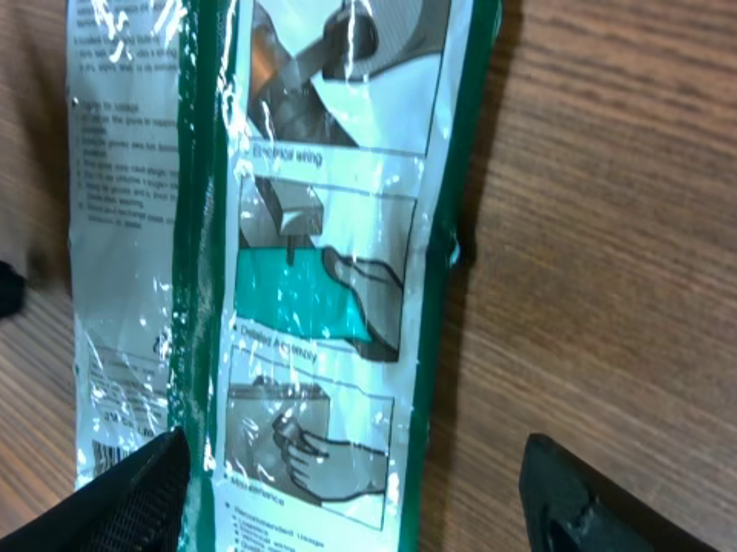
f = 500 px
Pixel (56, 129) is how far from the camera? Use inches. Approximately 7.0 inches
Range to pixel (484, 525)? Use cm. Approximately 13.1 centimetres
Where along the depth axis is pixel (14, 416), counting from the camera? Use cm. Approximately 23.0 centimetres
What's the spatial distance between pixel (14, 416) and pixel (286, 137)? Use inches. Approximately 8.4 inches
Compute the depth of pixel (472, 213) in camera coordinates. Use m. Approximately 0.118 metres
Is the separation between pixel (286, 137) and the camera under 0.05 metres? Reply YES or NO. NO
